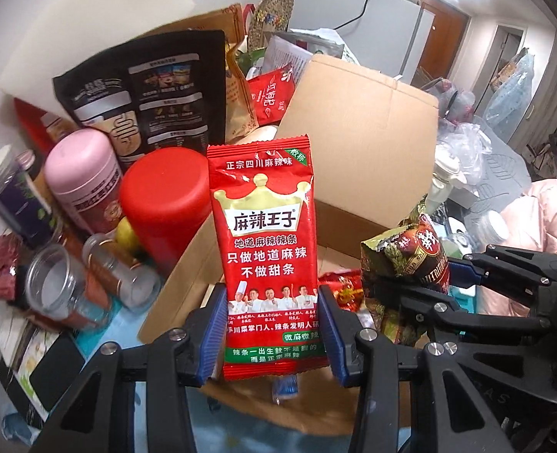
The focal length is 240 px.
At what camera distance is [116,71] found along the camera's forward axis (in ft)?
0.589

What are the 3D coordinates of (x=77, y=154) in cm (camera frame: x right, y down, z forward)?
(-24.1, -8.8, 19.7)

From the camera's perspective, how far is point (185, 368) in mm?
62

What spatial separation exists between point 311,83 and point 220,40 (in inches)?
6.48

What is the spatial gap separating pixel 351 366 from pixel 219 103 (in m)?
0.297

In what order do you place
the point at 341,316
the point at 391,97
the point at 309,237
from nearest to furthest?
the point at 341,316, the point at 309,237, the point at 391,97

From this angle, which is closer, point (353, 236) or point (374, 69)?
point (353, 236)

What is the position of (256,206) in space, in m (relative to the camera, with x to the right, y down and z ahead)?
(-0.011, -0.010, 0.120)

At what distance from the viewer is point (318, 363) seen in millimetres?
107

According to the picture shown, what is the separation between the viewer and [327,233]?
0.325 metres

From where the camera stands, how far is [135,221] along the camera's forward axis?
0.185 meters

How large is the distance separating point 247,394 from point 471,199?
659mm

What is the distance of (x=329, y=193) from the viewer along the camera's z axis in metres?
0.285

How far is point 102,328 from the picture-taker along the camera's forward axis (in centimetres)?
22.6

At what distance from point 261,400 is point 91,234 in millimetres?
319

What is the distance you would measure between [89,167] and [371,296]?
0.312 metres

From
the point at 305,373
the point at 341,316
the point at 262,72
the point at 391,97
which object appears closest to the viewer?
the point at 341,316

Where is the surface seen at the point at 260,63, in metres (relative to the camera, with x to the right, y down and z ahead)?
(-0.037, -0.375, 0.448)

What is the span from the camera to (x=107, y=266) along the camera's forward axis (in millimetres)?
228

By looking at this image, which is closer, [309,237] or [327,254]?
[309,237]

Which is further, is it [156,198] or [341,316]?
[156,198]

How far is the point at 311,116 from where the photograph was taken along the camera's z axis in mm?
297

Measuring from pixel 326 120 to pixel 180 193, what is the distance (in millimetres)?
218
